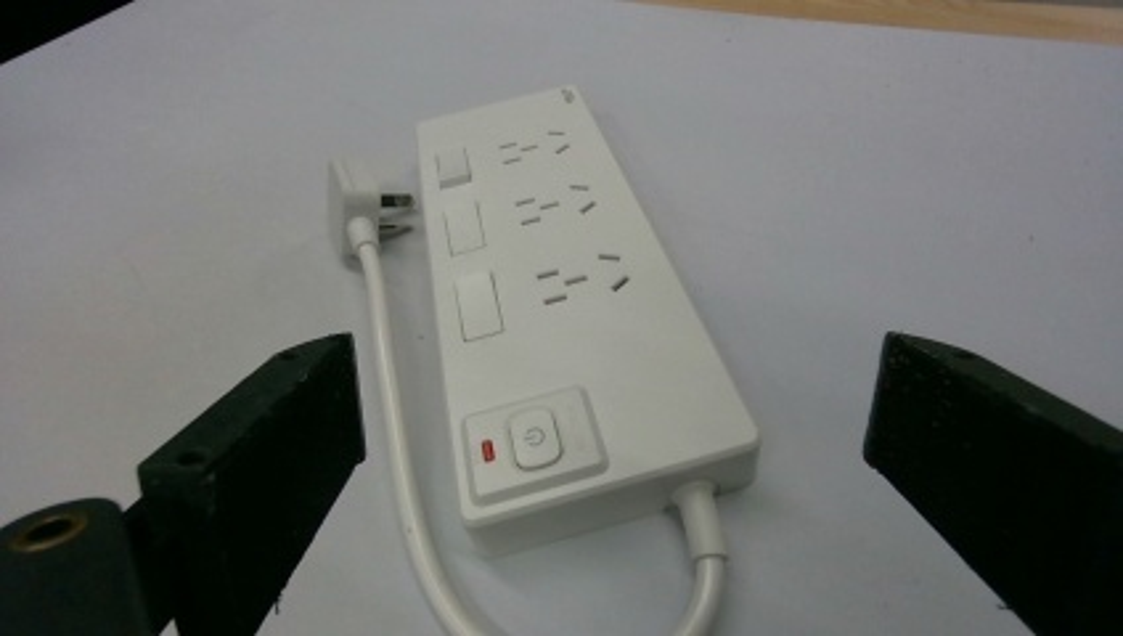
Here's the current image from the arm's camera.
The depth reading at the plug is 24.3 centimeters.
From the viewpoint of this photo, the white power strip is 16.7 centimeters away.
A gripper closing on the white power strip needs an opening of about 8.4 centimeters.
